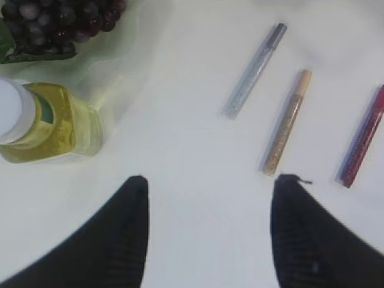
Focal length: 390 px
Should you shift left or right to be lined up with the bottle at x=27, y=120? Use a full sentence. Relative to my fingers, the bottle at x=27, y=120 is on my left.
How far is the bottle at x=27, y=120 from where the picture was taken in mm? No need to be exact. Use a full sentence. From the viewpoint of this photo, the bottle at x=27, y=120 is 246 mm away.
